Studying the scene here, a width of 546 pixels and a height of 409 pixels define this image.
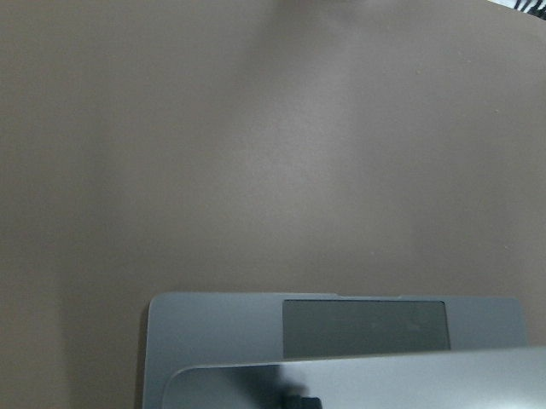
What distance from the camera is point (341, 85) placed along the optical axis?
34.1 cm

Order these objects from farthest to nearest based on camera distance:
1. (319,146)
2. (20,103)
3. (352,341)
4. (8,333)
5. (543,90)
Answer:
(543,90), (319,146), (352,341), (20,103), (8,333)

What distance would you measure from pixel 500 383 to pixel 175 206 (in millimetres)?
273

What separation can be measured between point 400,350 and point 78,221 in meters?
0.237

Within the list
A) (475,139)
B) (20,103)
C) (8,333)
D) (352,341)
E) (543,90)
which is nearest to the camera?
(8,333)

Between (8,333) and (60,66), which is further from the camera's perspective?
(60,66)

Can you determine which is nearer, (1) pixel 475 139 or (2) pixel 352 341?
(2) pixel 352 341

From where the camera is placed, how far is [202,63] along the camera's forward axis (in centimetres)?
29.8

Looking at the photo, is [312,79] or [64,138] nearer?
[64,138]

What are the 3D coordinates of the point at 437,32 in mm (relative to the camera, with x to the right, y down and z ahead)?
(167, -177, 403)

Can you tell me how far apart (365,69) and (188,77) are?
6.33 inches

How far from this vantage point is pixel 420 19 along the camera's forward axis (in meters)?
0.399

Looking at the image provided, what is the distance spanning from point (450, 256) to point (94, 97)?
301mm

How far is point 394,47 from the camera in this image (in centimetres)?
37.6

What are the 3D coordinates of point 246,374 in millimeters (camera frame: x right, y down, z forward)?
(-16, 99, 233)

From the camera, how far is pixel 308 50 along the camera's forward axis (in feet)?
1.107

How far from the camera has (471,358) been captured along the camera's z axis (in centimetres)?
29.3

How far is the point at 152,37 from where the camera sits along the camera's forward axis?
0.949ft

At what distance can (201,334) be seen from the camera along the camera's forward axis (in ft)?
0.800

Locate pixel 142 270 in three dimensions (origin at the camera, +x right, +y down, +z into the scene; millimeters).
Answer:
(-81, 40, 246)

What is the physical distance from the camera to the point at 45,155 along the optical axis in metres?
0.243

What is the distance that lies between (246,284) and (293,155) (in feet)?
0.345

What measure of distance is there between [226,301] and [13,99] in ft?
0.600
